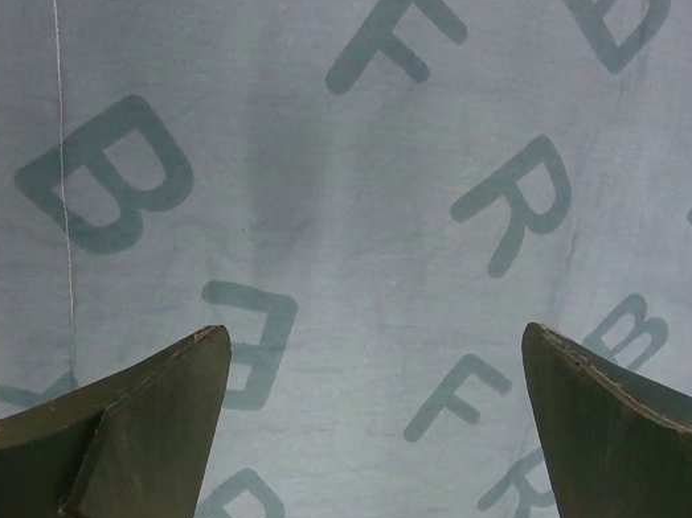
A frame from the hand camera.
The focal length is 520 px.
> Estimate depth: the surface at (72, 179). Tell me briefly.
Depth: 19.5 cm.
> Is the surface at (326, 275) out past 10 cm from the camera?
Yes
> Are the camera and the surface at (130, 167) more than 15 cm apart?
Yes
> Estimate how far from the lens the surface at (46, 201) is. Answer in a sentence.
It's 19.5 cm away.
